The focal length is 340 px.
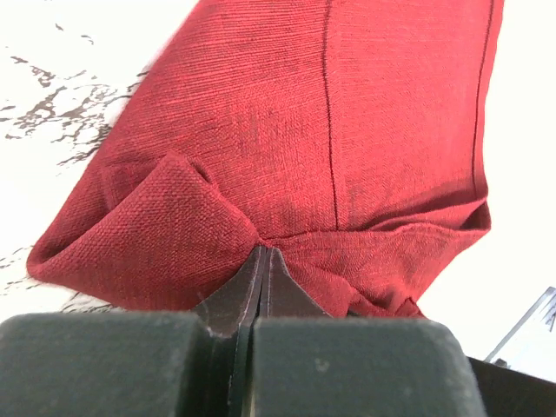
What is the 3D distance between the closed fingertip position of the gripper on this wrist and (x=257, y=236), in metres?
0.010

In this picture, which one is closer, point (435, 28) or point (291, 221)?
point (291, 221)

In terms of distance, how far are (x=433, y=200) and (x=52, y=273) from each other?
214 millimetres

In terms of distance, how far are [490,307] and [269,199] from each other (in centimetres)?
37.0

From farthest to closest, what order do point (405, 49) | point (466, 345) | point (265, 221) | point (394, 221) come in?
point (466, 345) > point (394, 221) > point (405, 49) > point (265, 221)

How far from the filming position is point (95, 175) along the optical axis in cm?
10.7

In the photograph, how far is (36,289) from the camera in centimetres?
10.7

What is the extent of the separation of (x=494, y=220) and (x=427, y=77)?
200 mm

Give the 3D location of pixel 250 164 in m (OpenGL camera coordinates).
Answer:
(-0.012, 0.020, -0.141)

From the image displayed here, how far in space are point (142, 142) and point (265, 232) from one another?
6.4 centimetres

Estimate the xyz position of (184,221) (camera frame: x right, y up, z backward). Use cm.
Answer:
(-3.4, -0.3, -12.0)

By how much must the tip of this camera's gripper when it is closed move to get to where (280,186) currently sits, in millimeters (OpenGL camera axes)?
(6, 30, -2)

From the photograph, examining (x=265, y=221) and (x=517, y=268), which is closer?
(x=265, y=221)

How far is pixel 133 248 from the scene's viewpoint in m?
0.114

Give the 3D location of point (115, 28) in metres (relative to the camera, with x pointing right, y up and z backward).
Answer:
(-0.049, 0.055, -0.101)

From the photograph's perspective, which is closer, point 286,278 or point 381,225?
point 286,278

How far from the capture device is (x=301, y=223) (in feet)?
0.533

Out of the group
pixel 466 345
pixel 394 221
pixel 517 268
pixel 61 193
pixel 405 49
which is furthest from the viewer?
pixel 517 268

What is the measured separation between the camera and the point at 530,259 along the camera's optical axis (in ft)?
1.447

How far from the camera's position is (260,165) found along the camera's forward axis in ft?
0.470

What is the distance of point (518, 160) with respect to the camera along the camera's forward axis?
32.0cm

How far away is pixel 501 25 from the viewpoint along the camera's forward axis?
0.232 meters

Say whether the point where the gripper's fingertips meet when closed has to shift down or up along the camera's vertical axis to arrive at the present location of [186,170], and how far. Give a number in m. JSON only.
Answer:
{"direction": "up", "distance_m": 0.033}

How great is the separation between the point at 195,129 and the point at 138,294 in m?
0.063

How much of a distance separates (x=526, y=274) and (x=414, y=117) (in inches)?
15.15

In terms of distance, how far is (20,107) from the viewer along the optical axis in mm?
93

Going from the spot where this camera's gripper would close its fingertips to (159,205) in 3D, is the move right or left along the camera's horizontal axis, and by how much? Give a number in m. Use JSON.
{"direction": "left", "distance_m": 0.034}
